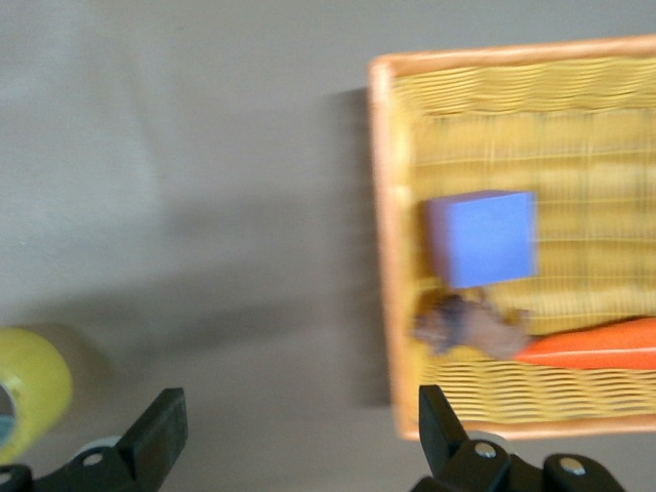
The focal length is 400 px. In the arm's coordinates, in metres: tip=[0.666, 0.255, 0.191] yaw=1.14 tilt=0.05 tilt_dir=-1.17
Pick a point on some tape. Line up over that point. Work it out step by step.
Tape: pixel (31, 381)
Where the gripper would land: (323, 282)
Error right in the image ≈ -0.247 m
Error up in the image ≈ -0.076 m
Image right, in the arm's axes = (cos(yaw), sin(yaw)) = (cos(1.14), sin(1.14)) = (0.418, 0.909)
Image up, in the arm's axes = (-sin(yaw), cos(yaw)) = (-0.909, 0.418)
Move = error right · image right + error up · image up = -0.247 · (0.418, 0.909) + (-0.076) · (-0.909, 0.418) = (-0.034, -0.256) m
New position = tip + move = (0.666, 0.255) + (-0.034, -0.256) = (0.632, -0.001) m
Distance to move = √((-0.034)² + (-0.256)²) = 0.258 m
Lined up before the move (within 0.02 m)? 0.258 ≥ 0.02, so no
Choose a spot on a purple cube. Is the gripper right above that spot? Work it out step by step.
Purple cube: pixel (484, 239)
Where the gripper would land: (323, 282)
Error right in the image ≈ 0.118 m
Error up in the image ≈ 0.045 m
Image right, in the arm's axes = (cos(yaw), sin(yaw)) = (cos(1.14), sin(1.14)) = (0.418, 0.909)
Image up, in the arm's axes = (-sin(yaw), cos(yaw)) = (-0.909, 0.418)
Move = error right · image right + error up · image up = 0.118 · (0.418, 0.909) + 0.045 · (-0.909, 0.418) = (0.008, 0.126) m
New position = tip + move = (0.666, 0.255) + (0.008, 0.126) = (0.674, 0.381) m
Distance to move = √(0.008² + 0.126²) = 0.126 m
Lined up (within 0.02 m)? 0.126 ≥ 0.02, so no
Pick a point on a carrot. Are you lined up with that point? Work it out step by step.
Carrot: pixel (595, 346)
Where the gripper would land: (323, 282)
Error right in the image ≈ 0.231 m
Error up in the image ≈ -0.053 m
Image right, in the arm's axes = (cos(yaw), sin(yaw)) = (cos(1.14), sin(1.14)) = (0.418, 0.909)
Image up, in the arm's axes = (-sin(yaw), cos(yaw)) = (-0.909, 0.418)
Move = error right · image right + error up · image up = 0.231 · (0.418, 0.909) + (-0.053) · (-0.909, 0.418) = (0.145, 0.188) m
New position = tip + move = (0.666, 0.255) + (0.145, 0.188) = (0.811, 0.443) m
Distance to move = √(0.145² + 0.188²) = 0.237 m
Lined up (within 0.02 m)? 0.237 ≥ 0.02, so no
